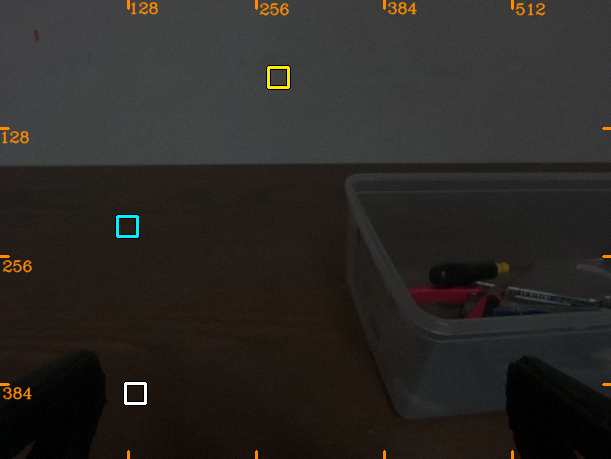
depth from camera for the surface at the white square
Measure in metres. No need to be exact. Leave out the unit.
0.27
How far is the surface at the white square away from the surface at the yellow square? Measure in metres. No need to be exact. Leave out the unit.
0.42
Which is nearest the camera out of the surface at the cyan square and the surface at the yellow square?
surface at the cyan square
